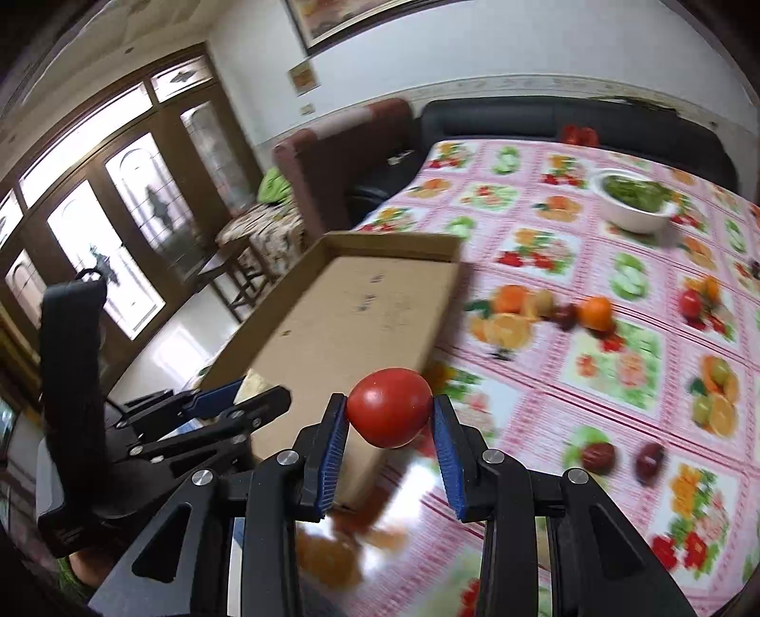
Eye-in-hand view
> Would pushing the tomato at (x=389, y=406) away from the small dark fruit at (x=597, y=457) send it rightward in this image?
no
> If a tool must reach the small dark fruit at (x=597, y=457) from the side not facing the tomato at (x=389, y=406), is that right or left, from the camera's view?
right
